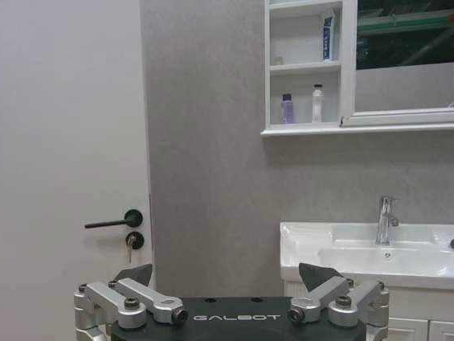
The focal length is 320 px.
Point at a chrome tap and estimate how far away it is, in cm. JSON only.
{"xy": [386, 219], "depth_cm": 116.4}
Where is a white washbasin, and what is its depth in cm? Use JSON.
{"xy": [419, 259], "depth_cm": 112.4}
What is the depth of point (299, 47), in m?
1.21
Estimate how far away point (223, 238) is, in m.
1.39
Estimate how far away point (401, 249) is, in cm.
114.1
